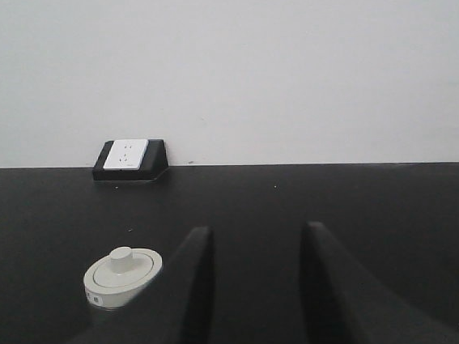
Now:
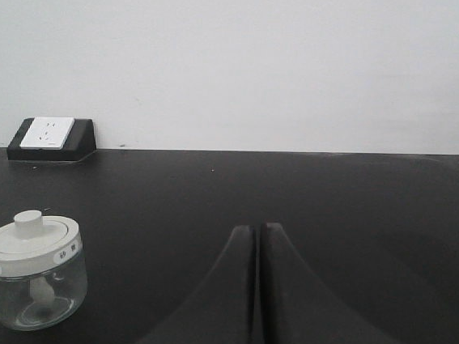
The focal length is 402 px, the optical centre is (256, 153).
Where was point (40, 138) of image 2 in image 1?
[120, 159]
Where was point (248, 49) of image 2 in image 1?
[305, 66]
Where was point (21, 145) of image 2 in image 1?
[104, 166]
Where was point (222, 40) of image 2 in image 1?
[279, 59]
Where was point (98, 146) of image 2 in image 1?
[169, 164]
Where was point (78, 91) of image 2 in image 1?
[150, 114]
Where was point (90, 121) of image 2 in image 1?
[161, 141]
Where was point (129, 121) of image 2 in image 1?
[196, 140]
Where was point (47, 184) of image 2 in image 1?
[128, 204]
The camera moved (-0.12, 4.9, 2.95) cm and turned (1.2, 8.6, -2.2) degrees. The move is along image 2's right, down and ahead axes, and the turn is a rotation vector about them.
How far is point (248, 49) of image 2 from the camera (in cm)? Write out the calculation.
In image 1: (305, 66)
Lens distortion: small
Corrected for the turn = (305, 66) rotated by (-1.2, -8.6, 2.2) degrees = (247, 76)
Disparity in y = 76 − 49 = 27 px
Pixels from centre = 76 − 153 = -77 px
Depth = (focal length × move down − pixels from centre × move ahead) ÷ disparity = (402 × 4.9 − (-77) × 2.95) ÷ 27 = (1969.8 − (-227.15)) ÷ 27 = 2196.95 ÷ 27 = 81.4 cm
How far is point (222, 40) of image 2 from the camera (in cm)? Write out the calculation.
In image 1: (279, 59)
Lens distortion: small
Corrected for the turn = (279, 59) rotated by (-1.2, -8.6, 2.2) degrees = (222, 67)
Disparity in y = 67 − 40 = 27 px
Pixels from centre = 67 − 153 = -86 px
Depth = (focal length × move down − pixels from centre × move ahead) ÷ disparity = (402 × 4.9 − (-86) × 2.95) ÷ 27 = (1969.8 − (-253.7)) ÷ 27 = 2223.5 ÷ 27 = 82.4 cm
